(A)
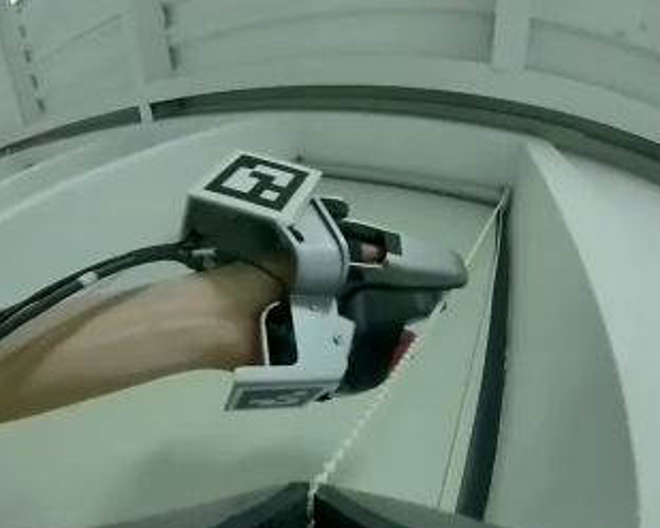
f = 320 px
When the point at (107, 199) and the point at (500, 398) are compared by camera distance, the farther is the point at (107, 199).
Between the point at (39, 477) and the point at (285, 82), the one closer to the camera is the point at (39, 477).
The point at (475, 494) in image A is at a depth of thirty centimetres.
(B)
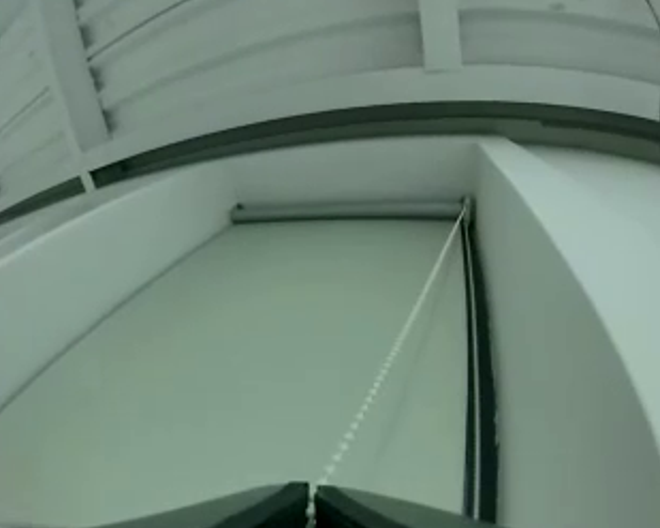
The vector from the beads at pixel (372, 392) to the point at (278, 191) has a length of seventy-nine centimetres.
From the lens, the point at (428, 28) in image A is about one hundred eight centimetres away.
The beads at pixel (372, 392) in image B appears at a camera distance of forty-one centimetres.
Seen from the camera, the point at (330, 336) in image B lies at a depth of fifty-three centimetres.
